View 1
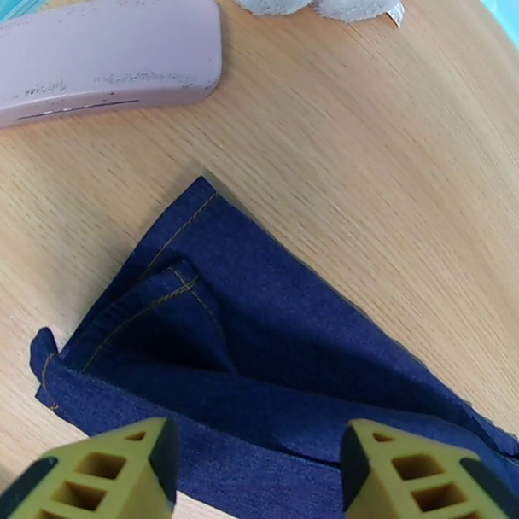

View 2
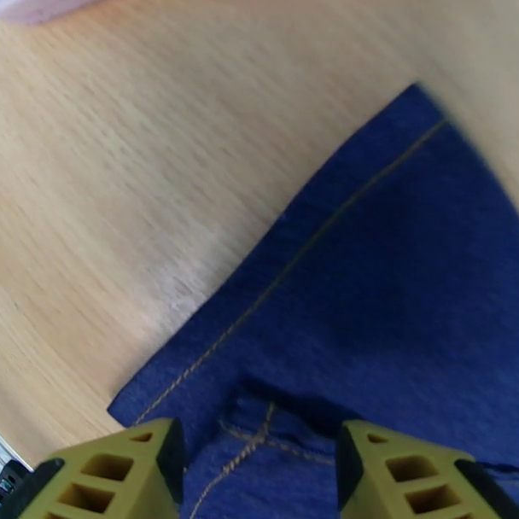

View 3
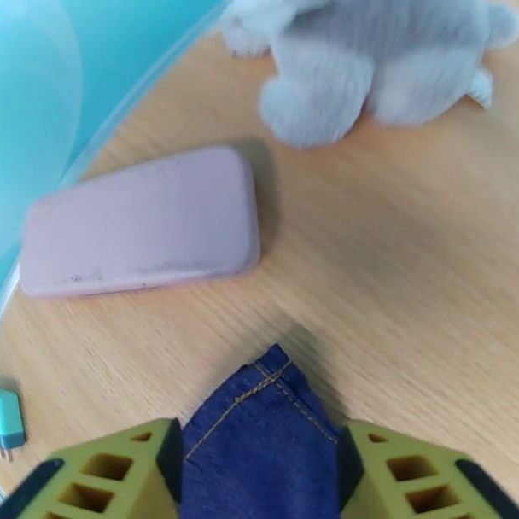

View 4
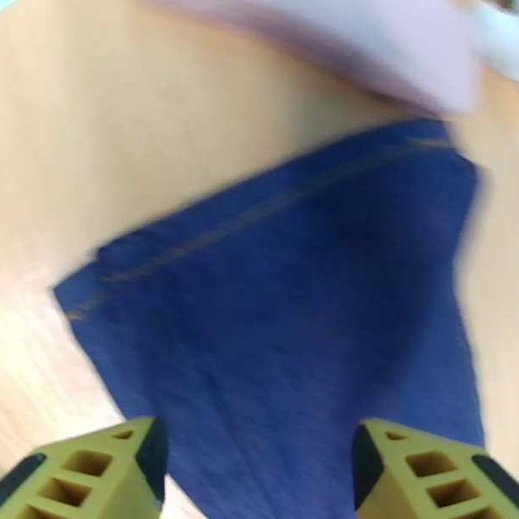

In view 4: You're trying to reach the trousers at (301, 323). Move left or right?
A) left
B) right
B
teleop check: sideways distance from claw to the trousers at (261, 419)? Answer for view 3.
Left 3 mm
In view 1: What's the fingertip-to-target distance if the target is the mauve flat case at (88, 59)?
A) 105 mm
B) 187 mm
B
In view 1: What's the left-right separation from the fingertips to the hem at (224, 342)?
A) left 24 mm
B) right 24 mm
A
